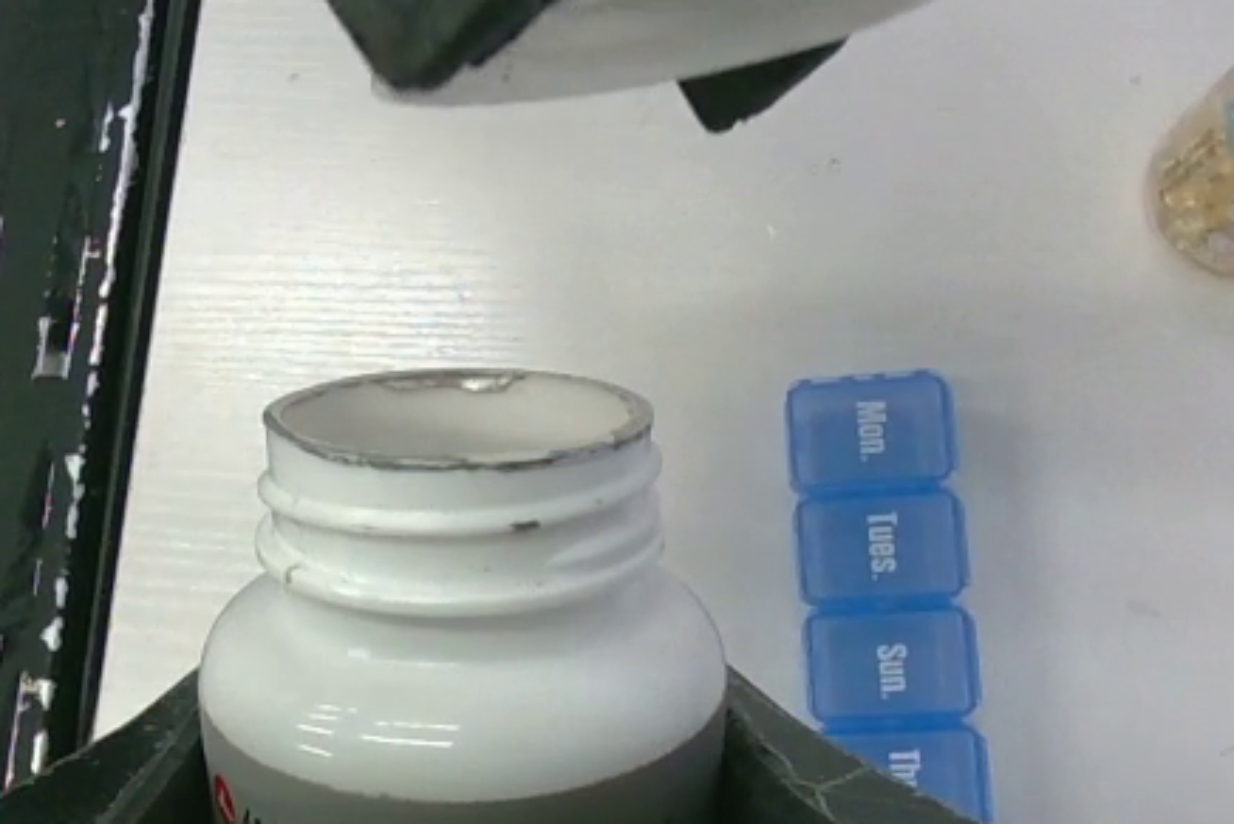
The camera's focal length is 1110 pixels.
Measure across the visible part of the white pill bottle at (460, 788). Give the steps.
Real size ~ 4.4 cm
Endpoints: (213, 788), (714, 788)
Size in the image = 714 - 213 = 501 px
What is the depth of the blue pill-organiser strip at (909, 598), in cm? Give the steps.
Real size ~ 3.4 cm
Endpoints: (814, 607), (961, 594)
Size in the image = sqrt((961 - 814)**2 + (607 - 594)**2) = 148 px
Depth = focal length * real size / size in the image = 1110 * 3.4 / 148 = 25.5 cm
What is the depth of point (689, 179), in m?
0.307
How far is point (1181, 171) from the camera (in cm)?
27.1
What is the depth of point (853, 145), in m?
0.302
